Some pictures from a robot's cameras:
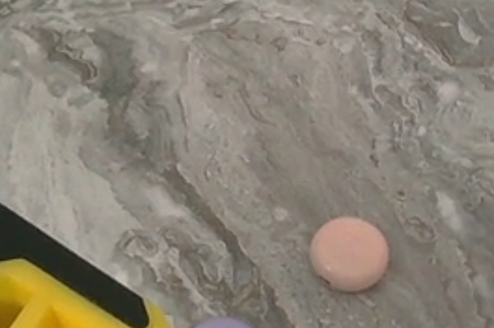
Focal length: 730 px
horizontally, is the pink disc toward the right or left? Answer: right
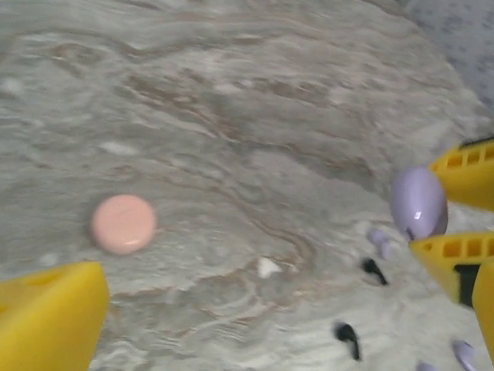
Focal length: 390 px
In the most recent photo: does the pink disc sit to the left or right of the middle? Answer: left
